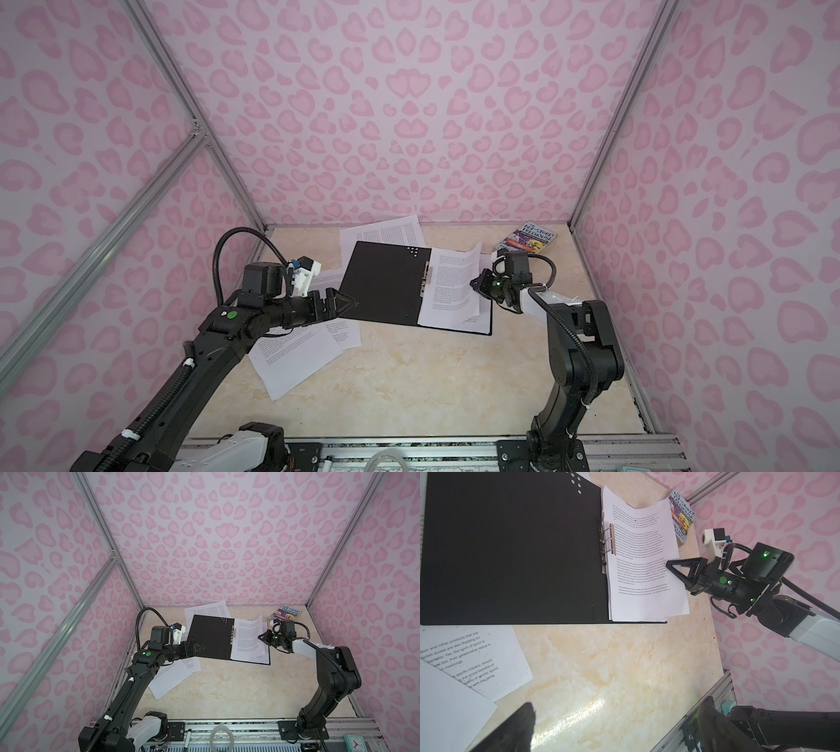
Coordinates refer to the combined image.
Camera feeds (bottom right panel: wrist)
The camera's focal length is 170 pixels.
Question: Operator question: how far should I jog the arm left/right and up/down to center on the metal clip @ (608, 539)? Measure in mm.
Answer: 11 mm to the left, 58 mm up

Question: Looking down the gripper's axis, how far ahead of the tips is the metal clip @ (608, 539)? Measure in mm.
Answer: 348 mm

